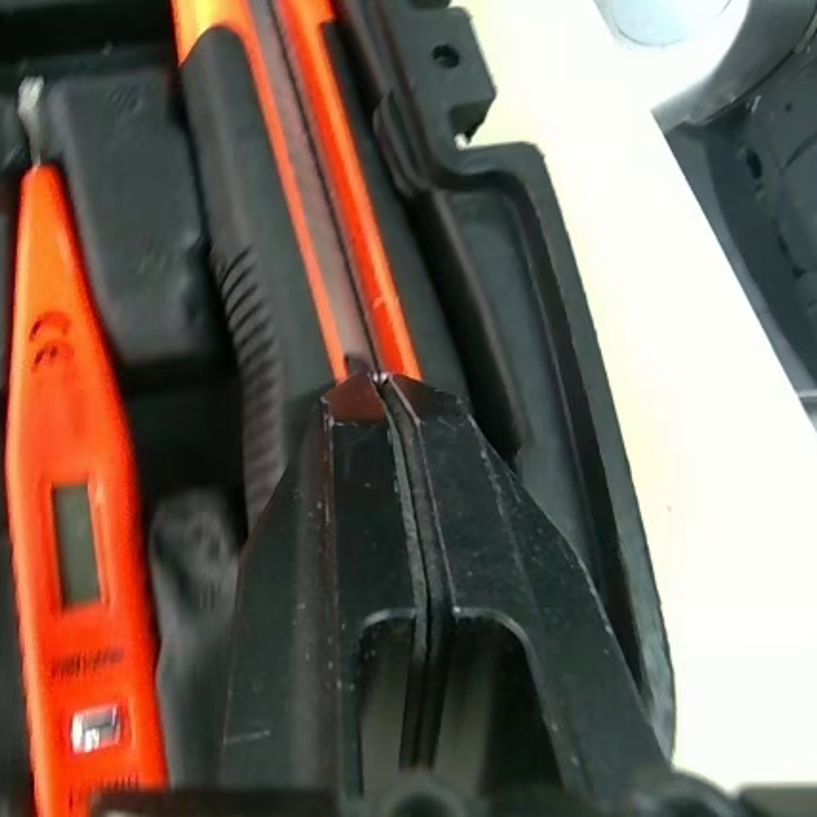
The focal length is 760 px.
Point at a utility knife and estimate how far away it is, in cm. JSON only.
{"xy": [283, 130], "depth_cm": 11.9}
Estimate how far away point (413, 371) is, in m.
0.112
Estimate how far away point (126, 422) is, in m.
0.110
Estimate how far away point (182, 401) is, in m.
0.117
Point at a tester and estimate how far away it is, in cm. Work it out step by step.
Pixel: (62, 476)
Opposite edges: (7, 495), (136, 483)
Apparent size = sqrt((136 - 7)^2 + (495 - 483)^2) = 130 px
True size: about 1.7 cm
Distance from the camera = focal length * true size / apparent size = 760 * 1.7 / 130 = 9.9 cm
